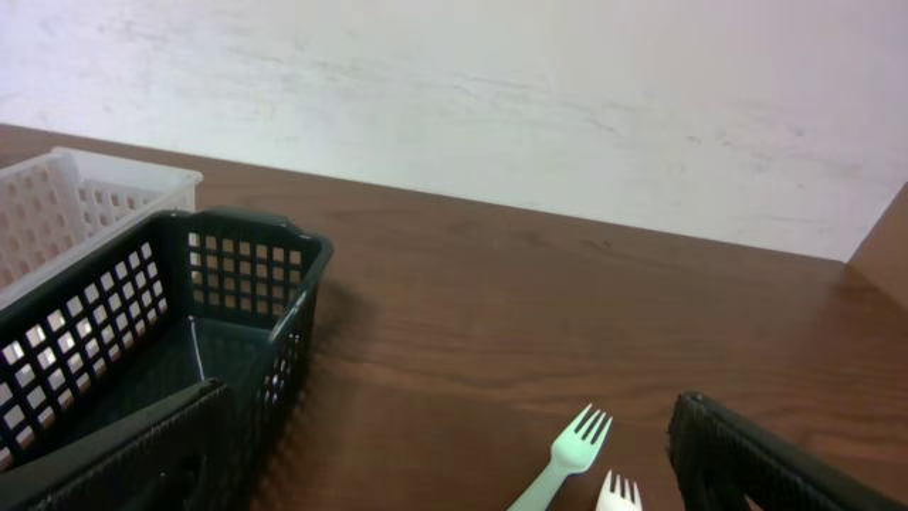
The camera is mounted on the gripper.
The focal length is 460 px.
> If the white basket @ (77, 193) must end up exactly halfway across the photo, which way does it travel, right or left?
right
> If you had to nudge the white fork @ (578, 442) into the gripper's reach, which direction, left or right, in the camera frame would you nudge it?
left
